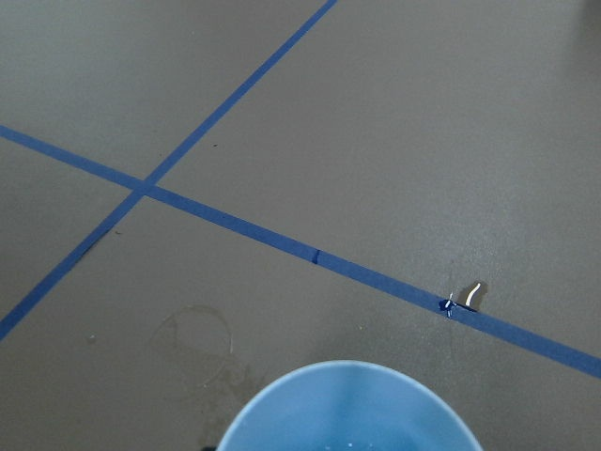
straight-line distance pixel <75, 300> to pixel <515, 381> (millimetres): 235
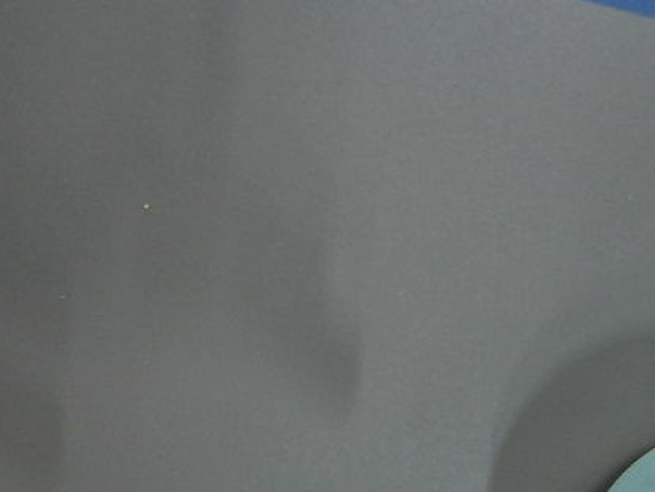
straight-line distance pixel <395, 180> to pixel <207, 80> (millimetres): 60
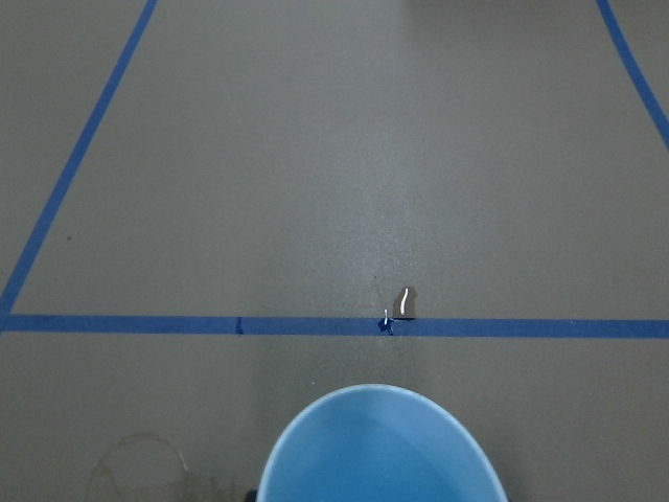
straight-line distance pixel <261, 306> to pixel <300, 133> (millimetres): 134
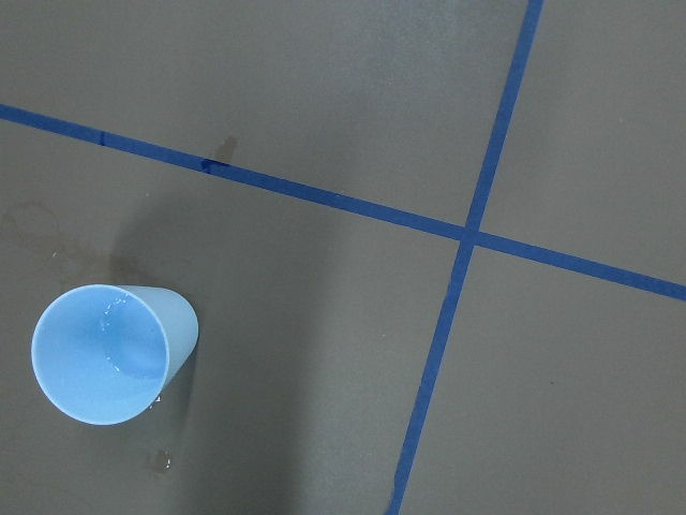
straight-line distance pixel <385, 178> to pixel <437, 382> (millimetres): 146
